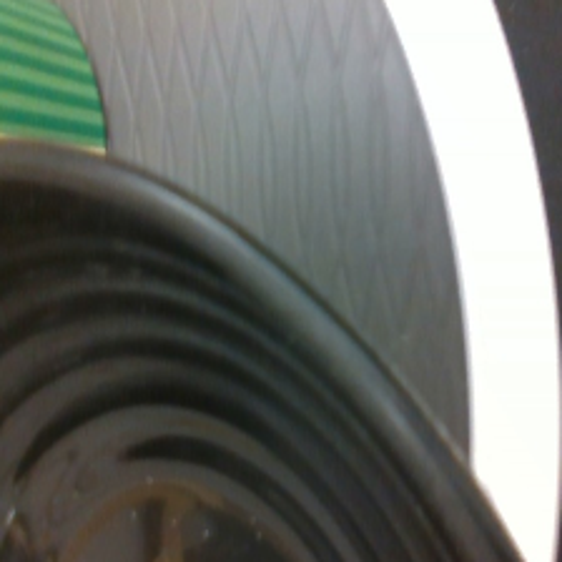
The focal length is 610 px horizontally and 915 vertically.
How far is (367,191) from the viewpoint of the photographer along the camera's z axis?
0.503 feet

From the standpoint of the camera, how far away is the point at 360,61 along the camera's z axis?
152 mm

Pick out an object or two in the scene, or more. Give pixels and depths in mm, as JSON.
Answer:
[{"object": "grey shelf", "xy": [289, 164], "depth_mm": 159}]

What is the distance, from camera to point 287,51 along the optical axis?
158mm

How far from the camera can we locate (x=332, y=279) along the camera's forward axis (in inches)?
6.22

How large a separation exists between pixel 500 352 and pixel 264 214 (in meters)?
0.063

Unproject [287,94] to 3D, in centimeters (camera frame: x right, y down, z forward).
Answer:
(-0.1, -3.2, 15.9)

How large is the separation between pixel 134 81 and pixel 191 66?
18 millimetres

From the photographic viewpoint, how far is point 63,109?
0.167 m

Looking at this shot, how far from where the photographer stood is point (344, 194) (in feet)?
0.509

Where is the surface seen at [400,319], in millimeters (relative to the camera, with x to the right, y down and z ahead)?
(27, 6, 153)

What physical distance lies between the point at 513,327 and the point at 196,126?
0.088 metres

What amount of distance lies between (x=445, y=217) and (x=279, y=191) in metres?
0.042

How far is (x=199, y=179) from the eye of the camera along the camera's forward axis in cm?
16.8

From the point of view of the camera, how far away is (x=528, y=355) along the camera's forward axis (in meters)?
0.141
